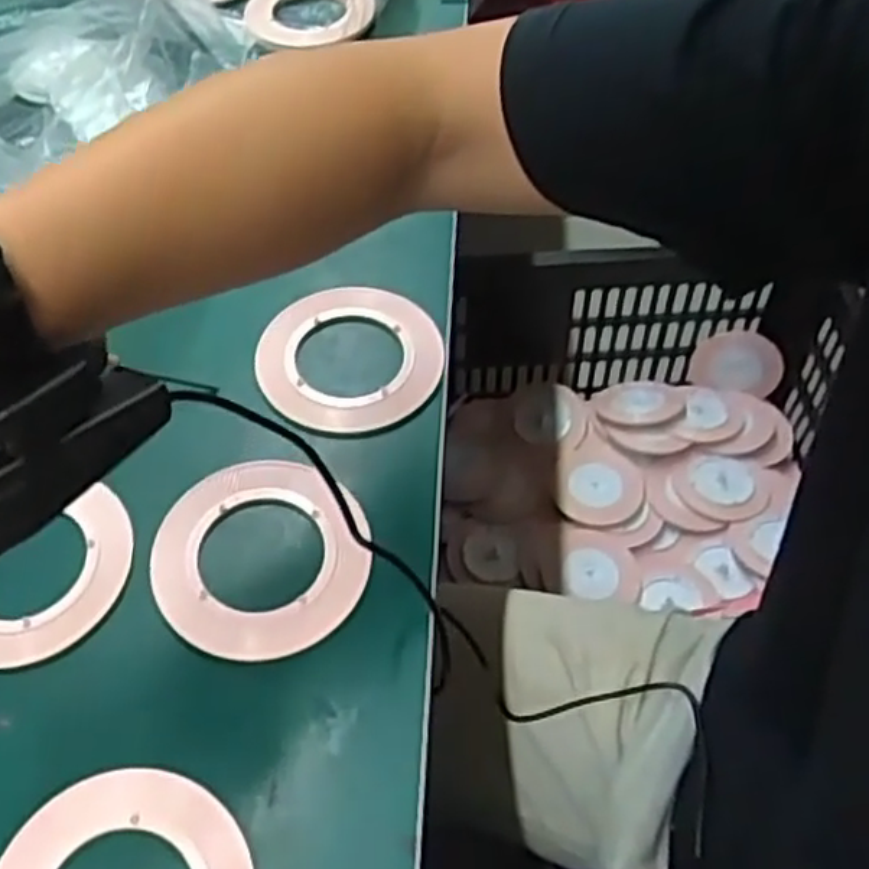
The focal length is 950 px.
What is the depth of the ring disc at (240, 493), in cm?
44.9
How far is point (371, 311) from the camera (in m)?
0.519
